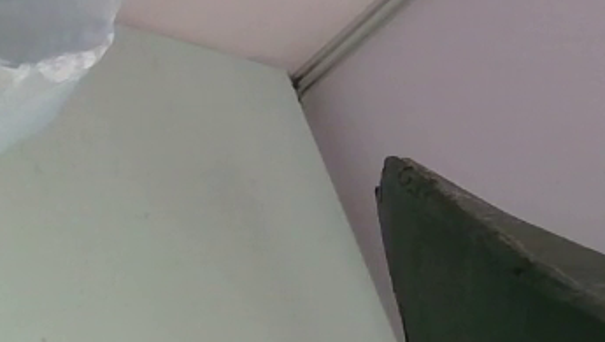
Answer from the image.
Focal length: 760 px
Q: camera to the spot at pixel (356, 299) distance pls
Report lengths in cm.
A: 105.0 cm.
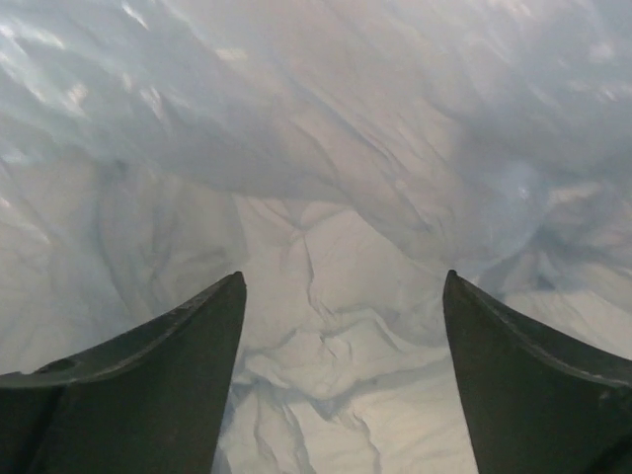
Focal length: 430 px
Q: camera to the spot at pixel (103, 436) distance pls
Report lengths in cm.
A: 6.7 cm.
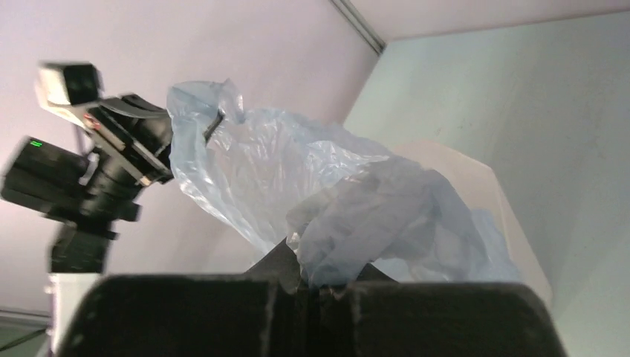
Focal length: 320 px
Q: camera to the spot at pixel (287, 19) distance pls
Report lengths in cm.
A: 82.8 cm.
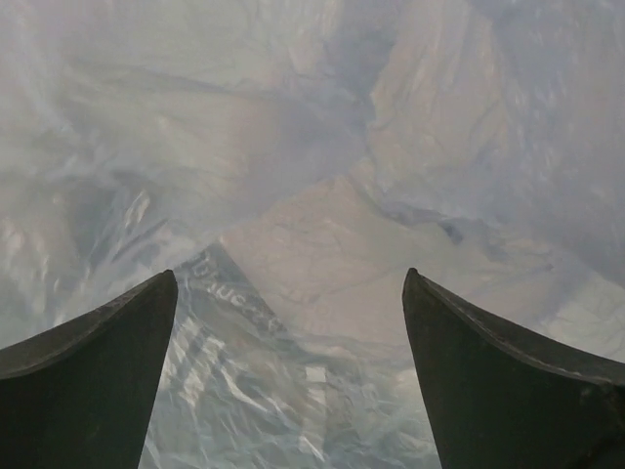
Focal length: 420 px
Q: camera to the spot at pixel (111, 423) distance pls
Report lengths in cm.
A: 9.4 cm.
